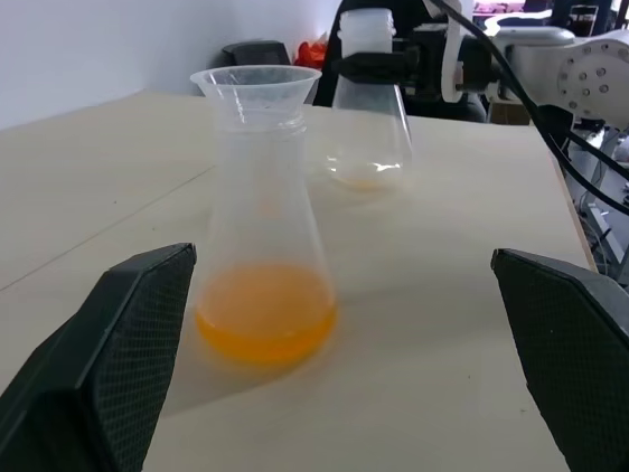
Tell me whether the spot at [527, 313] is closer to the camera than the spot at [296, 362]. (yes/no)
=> Yes.
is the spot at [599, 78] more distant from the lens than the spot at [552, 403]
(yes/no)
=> Yes.
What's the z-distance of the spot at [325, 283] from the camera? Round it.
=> 26 centimeters.
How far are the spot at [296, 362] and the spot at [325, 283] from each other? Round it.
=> 5 centimeters.
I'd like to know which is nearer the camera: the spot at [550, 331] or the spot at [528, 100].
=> The spot at [550, 331].
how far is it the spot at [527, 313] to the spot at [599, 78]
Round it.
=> 29 centimeters.
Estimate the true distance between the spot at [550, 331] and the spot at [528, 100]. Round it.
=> 30 centimeters.
